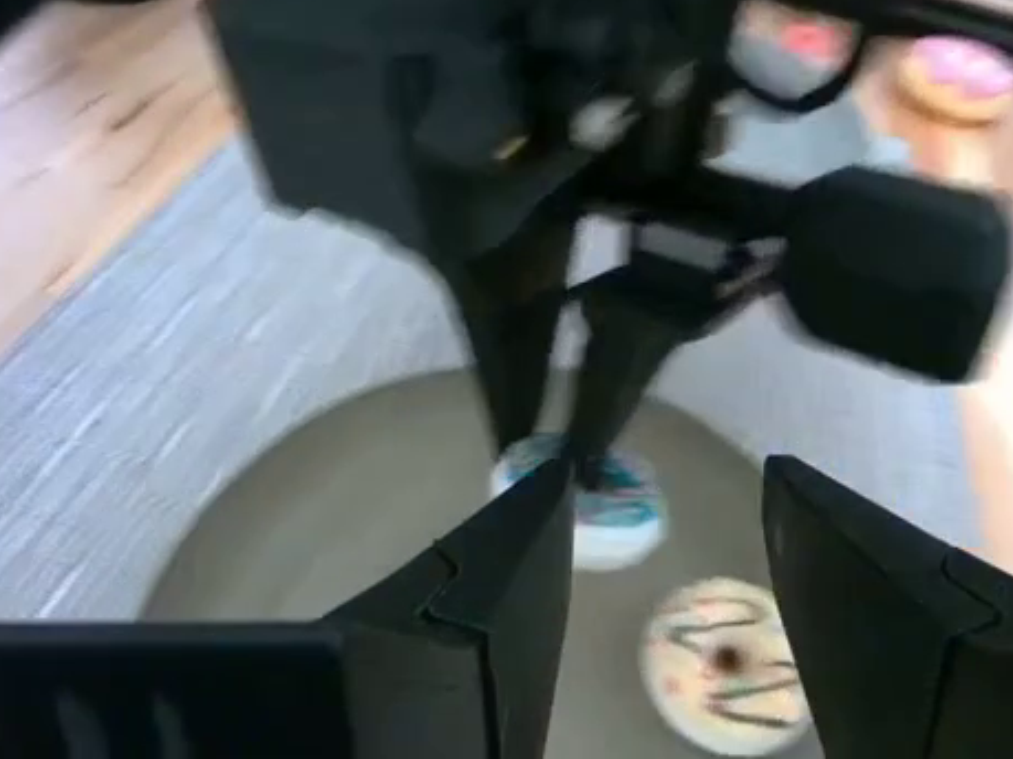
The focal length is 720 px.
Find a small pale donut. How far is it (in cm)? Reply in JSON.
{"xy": [961, 76], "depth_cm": 50.9}
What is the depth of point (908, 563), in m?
0.070
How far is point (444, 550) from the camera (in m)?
0.074
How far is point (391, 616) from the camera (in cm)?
6.0
